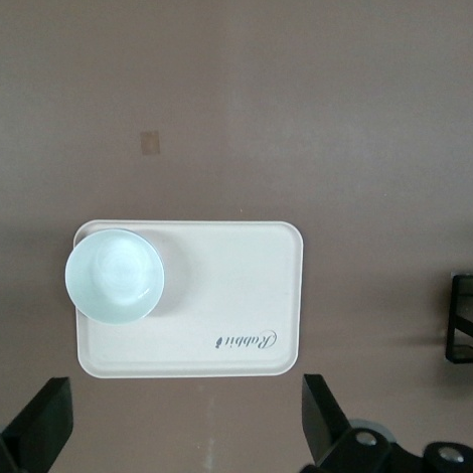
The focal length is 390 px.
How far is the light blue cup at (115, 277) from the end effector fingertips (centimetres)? 36.9
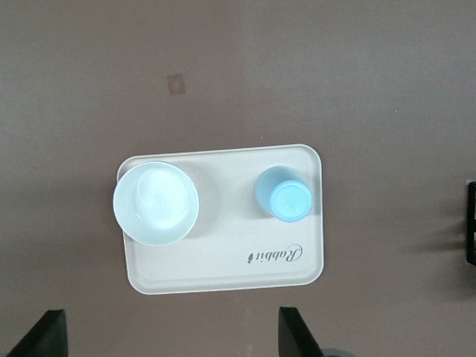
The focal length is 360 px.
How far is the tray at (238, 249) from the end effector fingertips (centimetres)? 40.7
